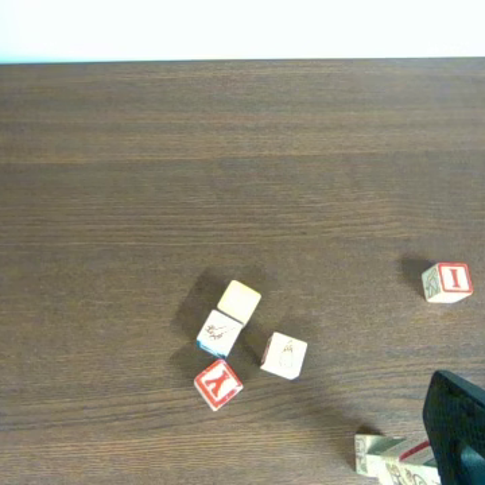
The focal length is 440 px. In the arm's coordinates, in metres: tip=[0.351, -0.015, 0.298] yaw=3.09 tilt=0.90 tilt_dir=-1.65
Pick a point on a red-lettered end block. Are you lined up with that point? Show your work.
Red-lettered end block: at (217, 383)
Where the gripper would land if lowered vertically: (197, 435)
Gap right in the image ≈ 0.015 m
Gap up in the image ≈ 0.040 m
Image right, in the arm's axes = (cos(yaw), sin(yaw)) = (cos(3.09), sin(3.09)) = (-0.999, 0.052)
Image up, in the arm's axes = (-sin(yaw), cos(yaw)) = (-0.052, -0.999)
Move = gap right × image right + gap up × image up = 0.015 × (-0.999, 0.052) + 0.040 × (-0.052, -0.999) = (-0.017, -0.039) m
New position = tip + move = (0.351, -0.015) + (-0.017, -0.039) = (0.334, -0.054) m
Distance to move = √((-0.017)² + (-0.039)²) = 0.043 m
Lined up (within 0.02 m)? 0.043 ≥ 0.02, so no
